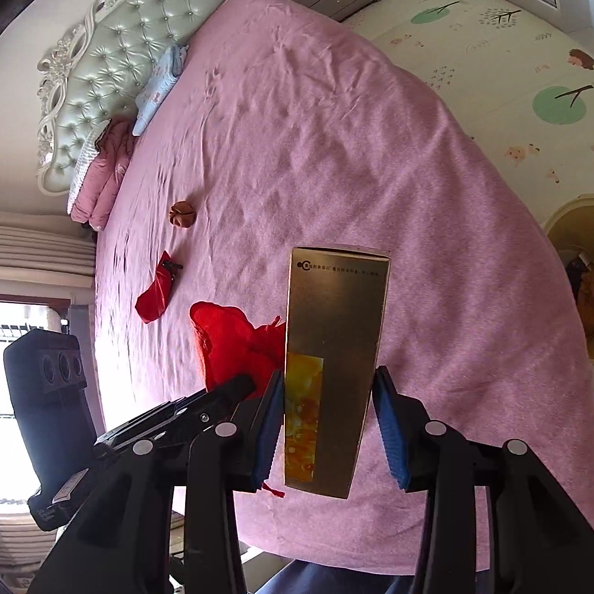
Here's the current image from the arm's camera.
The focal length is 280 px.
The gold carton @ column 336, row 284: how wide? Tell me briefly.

34 millimeters

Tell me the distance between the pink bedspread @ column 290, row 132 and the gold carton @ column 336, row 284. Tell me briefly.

About 344 millimeters apart.

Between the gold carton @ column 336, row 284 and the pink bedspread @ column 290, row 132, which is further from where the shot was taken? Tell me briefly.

The pink bedspread is further.

